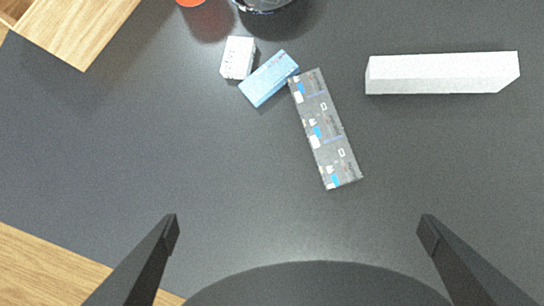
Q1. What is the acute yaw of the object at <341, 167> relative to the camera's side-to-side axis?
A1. 72°

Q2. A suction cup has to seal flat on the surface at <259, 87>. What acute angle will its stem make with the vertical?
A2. 0°

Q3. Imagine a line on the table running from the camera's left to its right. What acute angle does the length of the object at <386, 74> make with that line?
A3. 4°

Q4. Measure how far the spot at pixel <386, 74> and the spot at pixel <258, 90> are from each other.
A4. 0.169 meters

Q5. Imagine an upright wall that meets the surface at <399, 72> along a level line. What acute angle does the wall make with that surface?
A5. 89°

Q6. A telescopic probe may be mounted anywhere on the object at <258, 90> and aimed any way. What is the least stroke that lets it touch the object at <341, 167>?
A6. 0.005 meters

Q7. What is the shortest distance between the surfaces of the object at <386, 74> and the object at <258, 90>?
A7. 0.093 meters

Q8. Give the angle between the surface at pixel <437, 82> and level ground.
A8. 90°

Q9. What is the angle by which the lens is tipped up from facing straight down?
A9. 16°

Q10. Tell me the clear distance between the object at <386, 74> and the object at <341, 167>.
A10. 0.048 meters

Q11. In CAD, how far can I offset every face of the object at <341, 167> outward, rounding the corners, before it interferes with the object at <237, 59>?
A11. 0.062 meters

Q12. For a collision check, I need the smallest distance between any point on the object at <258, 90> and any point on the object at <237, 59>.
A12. 0.005 meters

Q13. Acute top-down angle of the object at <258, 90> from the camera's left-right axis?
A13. 38°

